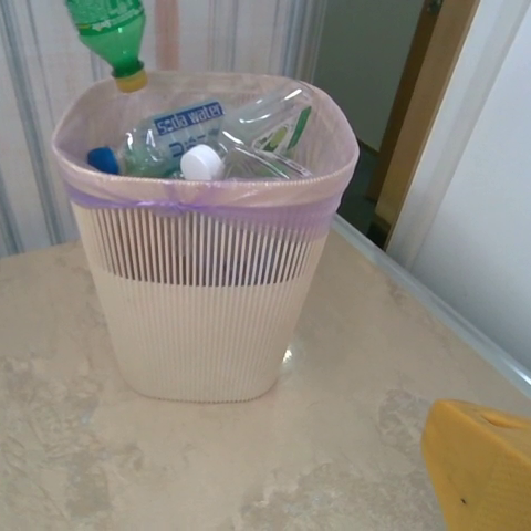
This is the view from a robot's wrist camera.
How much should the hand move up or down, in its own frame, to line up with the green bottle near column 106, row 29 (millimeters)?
Up by 84 mm.
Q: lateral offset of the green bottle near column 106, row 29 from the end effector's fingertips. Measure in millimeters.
Left by 82 mm.
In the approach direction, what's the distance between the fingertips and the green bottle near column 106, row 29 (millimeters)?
328 mm.
